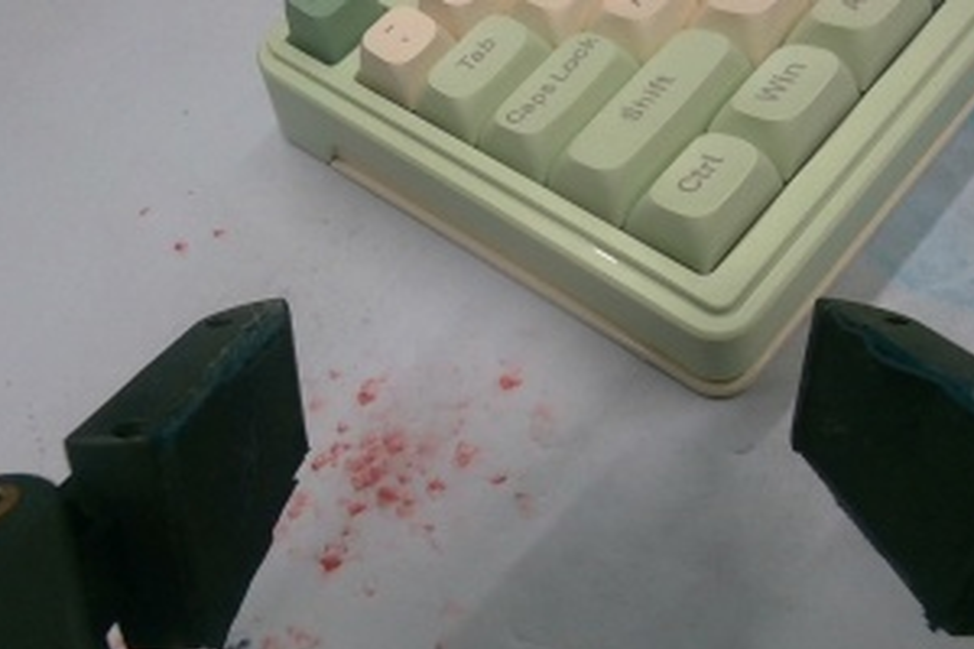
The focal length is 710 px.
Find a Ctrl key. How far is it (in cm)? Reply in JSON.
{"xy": [715, 186], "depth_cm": 11.7}
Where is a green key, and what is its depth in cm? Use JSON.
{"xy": [654, 118], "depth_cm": 12.6}
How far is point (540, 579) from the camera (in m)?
0.126
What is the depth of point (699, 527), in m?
0.122
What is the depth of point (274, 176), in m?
0.196
